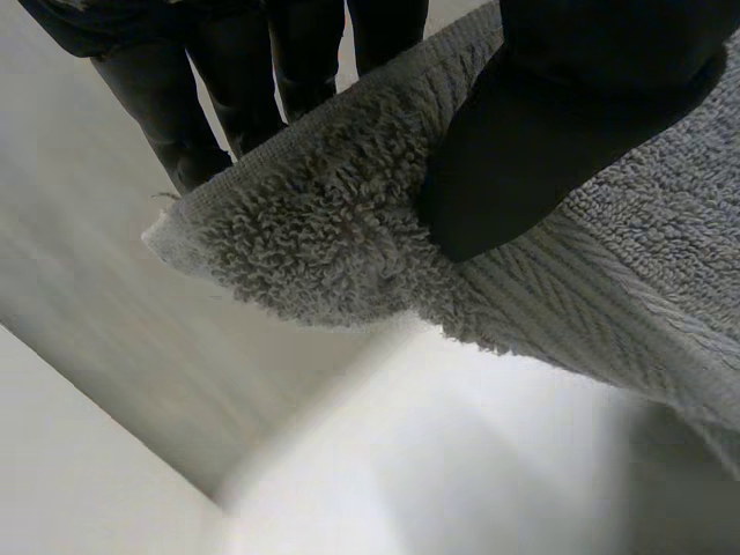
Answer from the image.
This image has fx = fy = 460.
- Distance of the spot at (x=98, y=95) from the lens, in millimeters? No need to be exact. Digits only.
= 480
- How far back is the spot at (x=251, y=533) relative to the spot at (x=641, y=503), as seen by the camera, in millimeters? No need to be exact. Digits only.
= 219
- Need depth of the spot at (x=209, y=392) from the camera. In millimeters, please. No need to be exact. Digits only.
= 559
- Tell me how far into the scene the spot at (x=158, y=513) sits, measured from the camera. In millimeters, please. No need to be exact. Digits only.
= 465
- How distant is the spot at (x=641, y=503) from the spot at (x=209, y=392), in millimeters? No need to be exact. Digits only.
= 473
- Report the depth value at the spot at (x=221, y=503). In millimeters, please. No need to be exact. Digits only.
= 538
